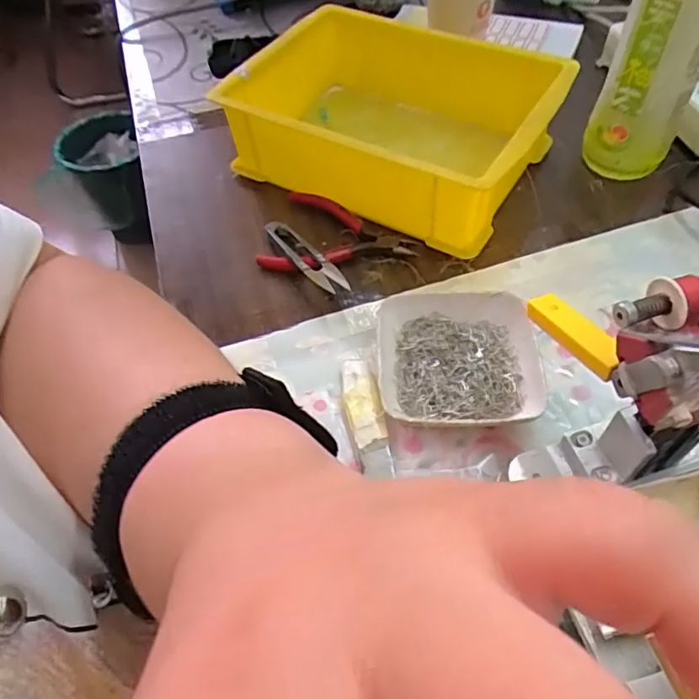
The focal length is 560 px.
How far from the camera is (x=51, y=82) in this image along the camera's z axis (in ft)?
6.051

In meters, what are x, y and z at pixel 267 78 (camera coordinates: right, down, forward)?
(-0.071, -0.236, 0.489)

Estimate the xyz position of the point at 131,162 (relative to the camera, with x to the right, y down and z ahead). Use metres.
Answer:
(-0.479, -0.412, 1.236)

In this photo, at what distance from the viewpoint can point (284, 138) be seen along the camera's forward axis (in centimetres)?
42.4

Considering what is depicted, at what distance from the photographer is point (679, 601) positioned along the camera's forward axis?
6.4 cm

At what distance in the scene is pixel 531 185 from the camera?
46.8 centimetres

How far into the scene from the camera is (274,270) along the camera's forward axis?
42.4 cm

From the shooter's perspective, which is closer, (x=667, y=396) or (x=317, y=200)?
(x=667, y=396)

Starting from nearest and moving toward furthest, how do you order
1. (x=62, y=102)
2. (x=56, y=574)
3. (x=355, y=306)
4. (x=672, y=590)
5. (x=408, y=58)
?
(x=672, y=590), (x=56, y=574), (x=355, y=306), (x=408, y=58), (x=62, y=102)

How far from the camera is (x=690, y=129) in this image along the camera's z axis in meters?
0.442

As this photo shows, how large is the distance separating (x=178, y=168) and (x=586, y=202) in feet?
1.171

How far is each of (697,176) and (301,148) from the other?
12.84 inches

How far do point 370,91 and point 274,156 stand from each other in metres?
0.176

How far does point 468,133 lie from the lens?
528 millimetres

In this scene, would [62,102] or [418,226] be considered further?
[62,102]

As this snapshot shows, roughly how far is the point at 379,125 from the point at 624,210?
245mm

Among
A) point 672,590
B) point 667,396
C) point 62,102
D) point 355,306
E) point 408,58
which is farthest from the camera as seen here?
point 62,102

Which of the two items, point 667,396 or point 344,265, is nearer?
point 667,396

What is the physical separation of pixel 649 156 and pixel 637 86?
5.6 centimetres

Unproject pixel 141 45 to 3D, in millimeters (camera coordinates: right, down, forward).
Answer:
(-247, -359, 665)

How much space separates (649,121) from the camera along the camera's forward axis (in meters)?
0.419

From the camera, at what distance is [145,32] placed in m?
0.662

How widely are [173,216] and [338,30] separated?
0.737ft
